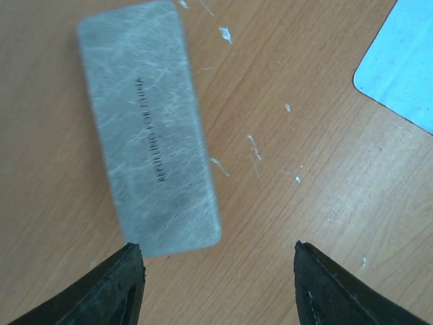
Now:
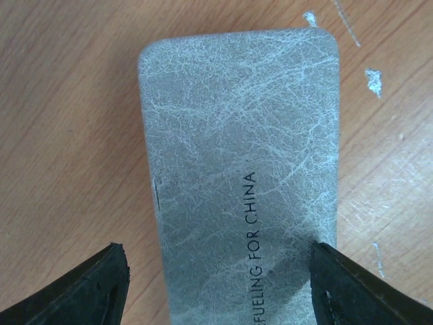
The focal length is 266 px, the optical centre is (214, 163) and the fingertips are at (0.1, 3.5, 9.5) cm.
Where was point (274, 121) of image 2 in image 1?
[146, 48]
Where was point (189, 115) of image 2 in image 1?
[103, 50]
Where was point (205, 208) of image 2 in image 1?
[118, 100]
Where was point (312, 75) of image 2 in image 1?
[163, 21]
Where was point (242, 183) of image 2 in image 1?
[135, 83]
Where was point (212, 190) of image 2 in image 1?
[120, 89]
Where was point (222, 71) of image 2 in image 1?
[116, 26]
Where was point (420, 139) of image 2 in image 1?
[260, 64]
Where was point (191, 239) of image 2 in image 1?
[113, 120]
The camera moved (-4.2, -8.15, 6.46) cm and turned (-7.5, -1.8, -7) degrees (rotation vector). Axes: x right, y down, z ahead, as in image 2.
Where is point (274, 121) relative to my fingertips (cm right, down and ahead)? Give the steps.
Match in image 1: (146, 48)
Lens distortion: small
Without the rotation = (146, 48) rotated by (7.5, 1.8, 7) degrees = (168, -3)
Disparity in y = -3 - 121 = -124 px
Pixels from centre = -3 - 163 = -166 px
Depth = (focal length * move down - pixels from centre * move ahead) / disparity = (266 * (-8.15) - (-166) * 6.46) / (-124) = (-2167.9 - (-1072.36)) / (-124) = -1095.54 / (-124) = 8.8 cm
Right of the camera = (x - centre x) * depth / focal length = (274 - 214) * 8.8 / 266 = 2.0 cm
Down from the camera = (y - centre y) * depth / focal length = (121 - 163) * 8.8 / 266 = -1.4 cm
Offset = (right, down, depth) - fingertips = (2.0, -1.4, 8.8) - (0.1, 3.5, 9.5) = (1.9, -4.9, -0.7) cm
If I closed now, would that point be between the fingertips? no
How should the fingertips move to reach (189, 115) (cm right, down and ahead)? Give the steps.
Match in image 1: (103, 50)
Lens distortion: small
Without the rotation = (103, 50) rotated by (7.5, 1.8, 7) degrees = (123, -5)
Disparity in y = -5 - 115 = -120 px
Pixels from centre = -5 - 163 = -168 px
Depth = (focal length * move down - pixels from centre * move ahead) / disparity = (266 * (-8.15) - (-168) * 6.46) / (-120) = (-2167.9 - (-1085.28)) / (-120) = -1082.62 / (-120) = 9.0 cm
Right of the camera = (x - centre x) * depth / focal length = (189 - 214) * 9.0 / 266 = -0.8 cm
Down from the camera = (y - centre y) * depth / focal length = (115 - 163) * 9.0 / 266 = -1.6 cm
Offset = (right, down, depth) - fingertips = (-0.8, -1.6, 9.0) - (0.1, 3.5, 9.5) = (-0.9, -5.1, -0.5) cm
If I closed now, would that point be between the fingertips? no
